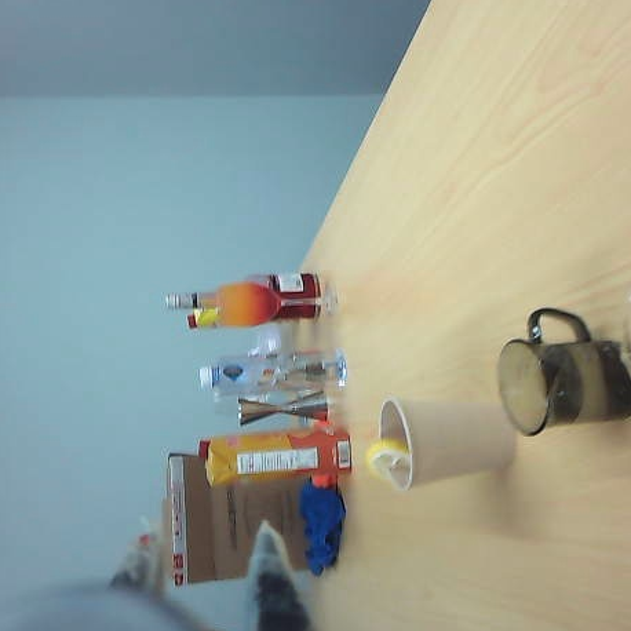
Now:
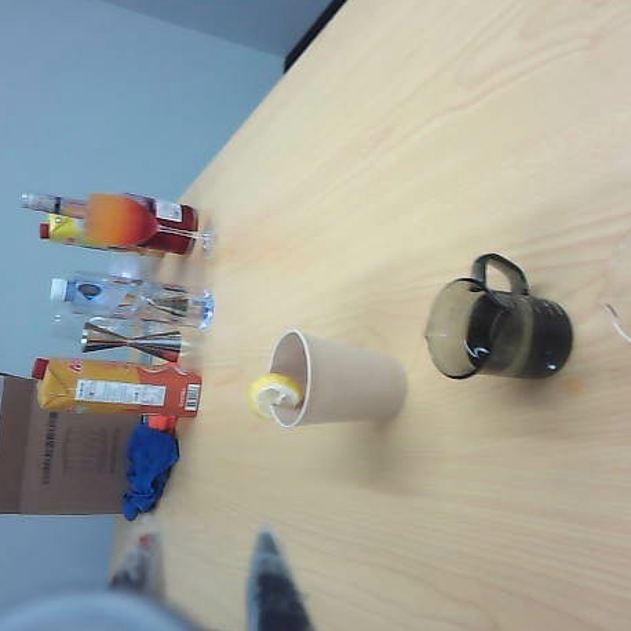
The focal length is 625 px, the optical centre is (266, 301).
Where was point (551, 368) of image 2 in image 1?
[629, 408]
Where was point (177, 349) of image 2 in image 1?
[324, 407]
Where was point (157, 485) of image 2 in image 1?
[332, 540]
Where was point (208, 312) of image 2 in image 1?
[342, 370]
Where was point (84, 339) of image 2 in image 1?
[240, 414]
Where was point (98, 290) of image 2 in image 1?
[240, 370]
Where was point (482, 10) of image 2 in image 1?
[503, 69]
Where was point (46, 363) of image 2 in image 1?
[207, 444]
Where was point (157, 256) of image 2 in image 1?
[294, 323]
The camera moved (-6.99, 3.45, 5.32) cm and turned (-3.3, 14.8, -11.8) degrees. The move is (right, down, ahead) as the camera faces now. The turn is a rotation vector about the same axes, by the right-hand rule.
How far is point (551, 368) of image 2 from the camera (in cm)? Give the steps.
Same point in image 1: (629, 408)
Lens distortion: small
Without the rotation = (629, 408) rotated by (3.3, -14.8, 11.8) degrees = (414, 411)
Shift in x = 414 - 551 = -137 px
Pixels from centre = 414 - 266 = 148 px
Depth = (focal length * move right - pixels from centre * move ahead) / shift = (625 * (-6.99) - 148 * 5.32) / (-137) = (-4368.75 - 787.36) / (-137) = -5156.11 / (-137) = 37.6 cm
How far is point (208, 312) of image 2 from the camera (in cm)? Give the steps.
Same point in image 1: (342, 370)
Lens distortion: small
Without the rotation = (342, 370) rotated by (3.3, -14.8, 11.8) degrees = (169, 331)
Shift in x = 169 - 208 = -39 px
Pixels from centre = 169 - 266 = -97 px
Depth = (focal length * move right - pixels from centre * move ahead) / shift = (625 * (-6.99) - (-97) * 5.32) / (-39) = (-4368.75 - (-516.04)) / (-39) = -3852.71 / (-39) = 98.8 cm
